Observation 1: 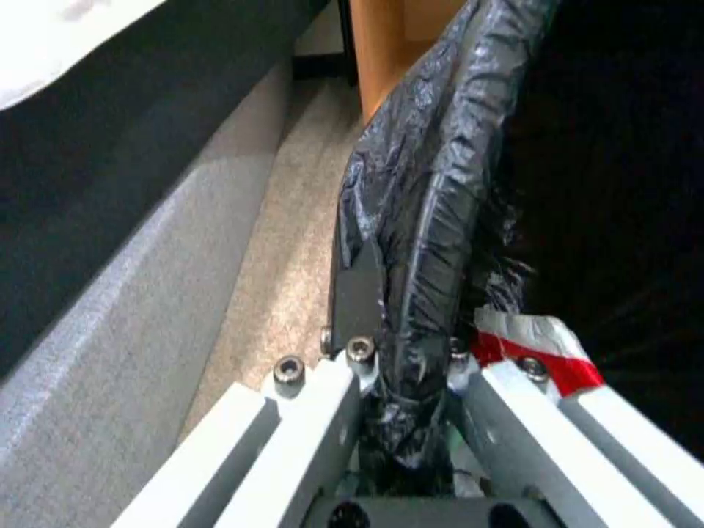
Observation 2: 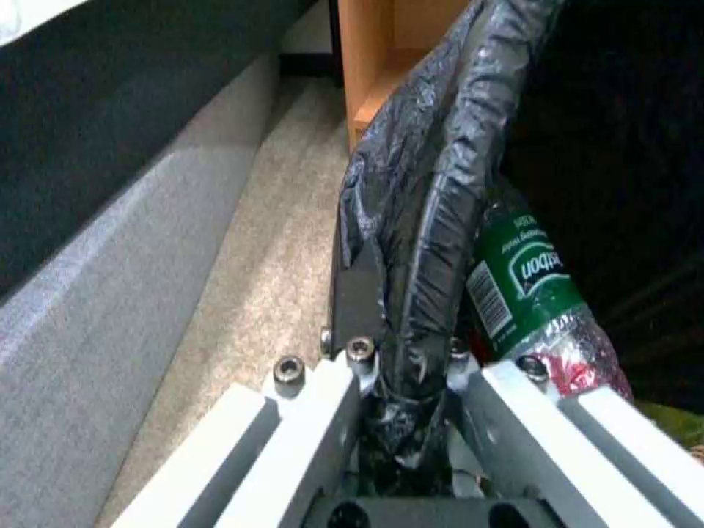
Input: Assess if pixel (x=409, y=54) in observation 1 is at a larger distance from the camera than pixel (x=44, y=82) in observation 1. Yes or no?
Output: yes
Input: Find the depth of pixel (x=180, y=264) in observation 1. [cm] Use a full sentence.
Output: From the lens, pixel (x=180, y=264) in observation 1 is about 40.6 cm away.
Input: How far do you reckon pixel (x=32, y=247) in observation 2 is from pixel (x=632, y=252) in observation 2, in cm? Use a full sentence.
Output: The distance of pixel (x=32, y=247) in observation 2 from pixel (x=632, y=252) in observation 2 is about 42.8 cm.
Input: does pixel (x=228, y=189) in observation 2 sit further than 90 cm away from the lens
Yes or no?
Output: no
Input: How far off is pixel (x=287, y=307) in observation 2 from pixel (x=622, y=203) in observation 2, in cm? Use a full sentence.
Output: The real-world distance between pixel (x=622, y=203) in observation 2 and pixel (x=287, y=307) in observation 2 is approximately 38.7 cm.
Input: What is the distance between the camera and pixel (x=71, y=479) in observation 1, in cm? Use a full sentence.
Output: From the lens, pixel (x=71, y=479) in observation 1 is about 27.5 cm away.
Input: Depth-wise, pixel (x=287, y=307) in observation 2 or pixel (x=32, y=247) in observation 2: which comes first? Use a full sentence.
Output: Looking at pixel (x=287, y=307) in observation 2 and pixel (x=32, y=247) in observation 2, what sits nearer the lens is pixel (x=32, y=247) in observation 2.
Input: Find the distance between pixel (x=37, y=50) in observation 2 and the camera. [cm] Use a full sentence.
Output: Relative to the camera, pixel (x=37, y=50) in observation 2 sits at a depth of 24.9 cm.
